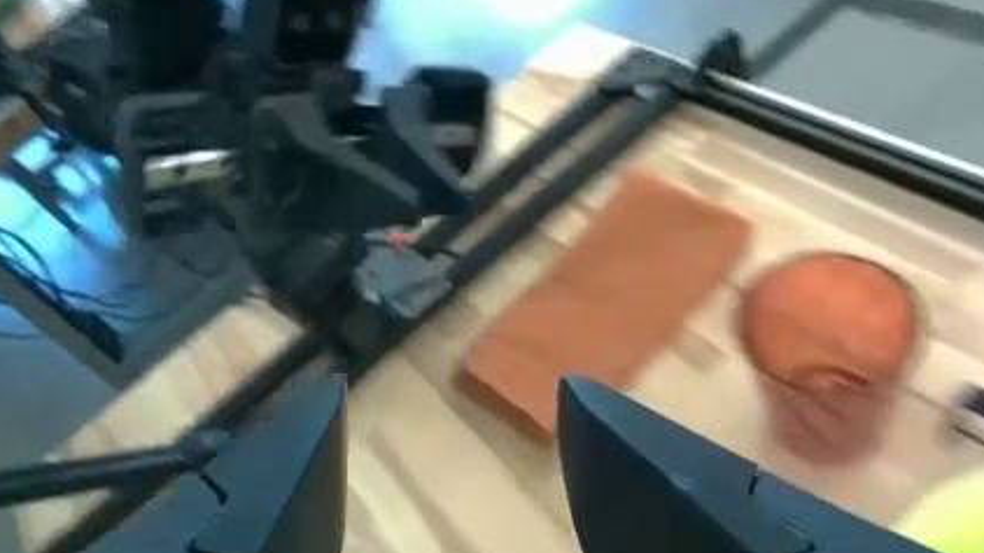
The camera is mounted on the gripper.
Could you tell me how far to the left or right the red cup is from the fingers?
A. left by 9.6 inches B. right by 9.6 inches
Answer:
B.
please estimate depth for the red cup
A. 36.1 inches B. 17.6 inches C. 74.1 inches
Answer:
B.
